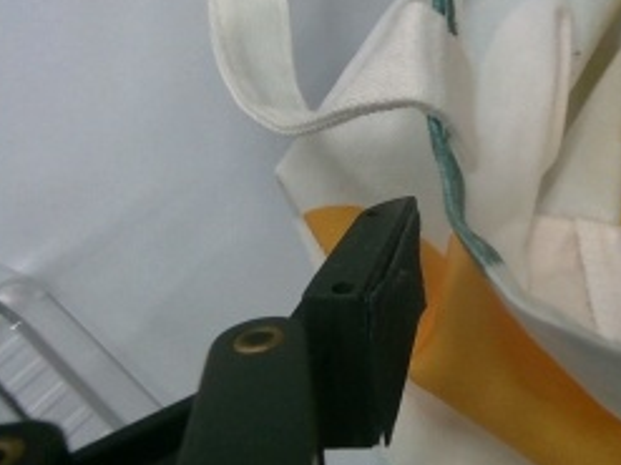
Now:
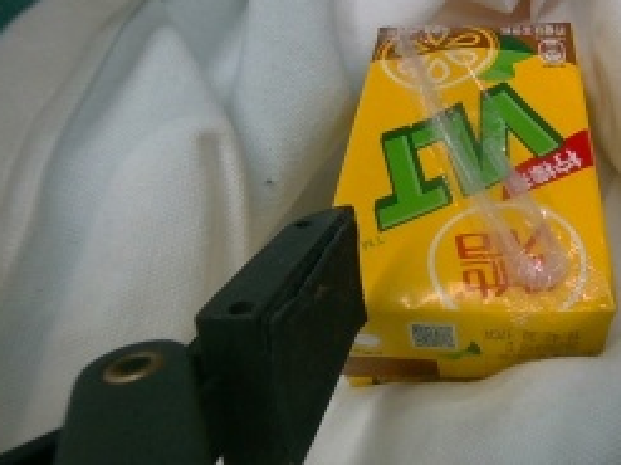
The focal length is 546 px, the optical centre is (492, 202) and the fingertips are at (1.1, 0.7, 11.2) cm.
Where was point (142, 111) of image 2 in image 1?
out of view
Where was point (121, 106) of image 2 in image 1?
out of view
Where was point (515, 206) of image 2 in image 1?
out of view
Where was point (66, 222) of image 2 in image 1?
[473, 66]
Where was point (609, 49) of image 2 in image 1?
out of view
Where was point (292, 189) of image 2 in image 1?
[585, 62]
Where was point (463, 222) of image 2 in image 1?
out of view
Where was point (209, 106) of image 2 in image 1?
out of view
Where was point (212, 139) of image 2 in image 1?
[561, 13]
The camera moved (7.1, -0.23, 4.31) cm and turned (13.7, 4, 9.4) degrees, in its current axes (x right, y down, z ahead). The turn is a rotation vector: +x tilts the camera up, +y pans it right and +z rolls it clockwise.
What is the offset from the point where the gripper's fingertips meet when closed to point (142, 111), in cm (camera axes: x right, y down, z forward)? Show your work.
Same point in image 1: out of view, so can't triangulate
Depth ≈ 13.3 cm
Right of the camera = (x - centre x) · depth / focal length = (142 - 492) · 13.3 / 546 = -8.5 cm
Down from the camera = (y - centre y) · depth / focal length = (111 - 202) · 13.3 / 546 = -2.2 cm
Offset = (right, down, depth) - fingertips = (-8.5, -2.2, 13.3) - (1.1, 0.7, 11.2) = (-9.6, -2.9, 2.1) cm
If I closed now, would that point be between the fingertips? no
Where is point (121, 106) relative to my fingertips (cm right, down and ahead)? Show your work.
Same point in image 1: out of view, so can't triangulate
Depth ≈ 13.3 cm
Right of the camera = (x - centre x) · depth / focal length = (121 - 492) · 13.3 / 546 = -9.0 cm
Down from the camera = (y - centre y) · depth / focal length = (106 - 202) · 13.3 / 546 = -2.3 cm
Offset = (right, down, depth) - fingertips = (-9.0, -2.3, 13.3) - (1.1, 0.7, 11.2) = (-10.1, -3.0, 2.1) cm
If I closed now, would that point be between the fingertips? no
